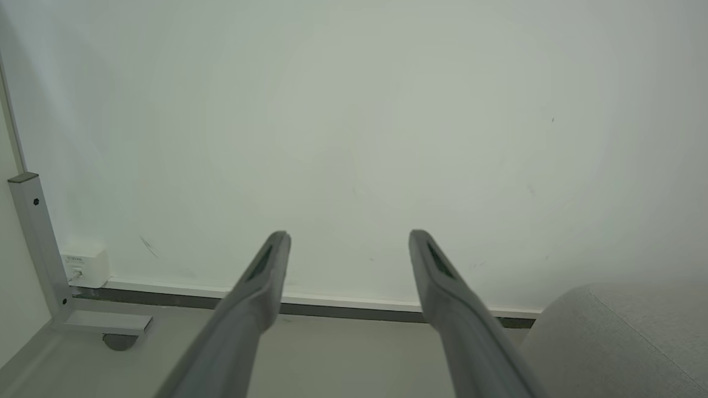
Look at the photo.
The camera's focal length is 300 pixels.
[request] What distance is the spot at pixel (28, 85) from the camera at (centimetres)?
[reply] I'd say 52.8 cm.
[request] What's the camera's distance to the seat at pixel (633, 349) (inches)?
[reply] I'd say 17.2 in.
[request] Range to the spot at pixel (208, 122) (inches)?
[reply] The spot at pixel (208, 122) sits about 23.3 in away.
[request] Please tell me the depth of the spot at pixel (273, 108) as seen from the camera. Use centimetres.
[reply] It's roughly 59.6 cm from the lens.
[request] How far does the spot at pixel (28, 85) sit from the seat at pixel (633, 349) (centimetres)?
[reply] ~116.7 cm
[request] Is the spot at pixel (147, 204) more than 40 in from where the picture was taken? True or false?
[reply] False.
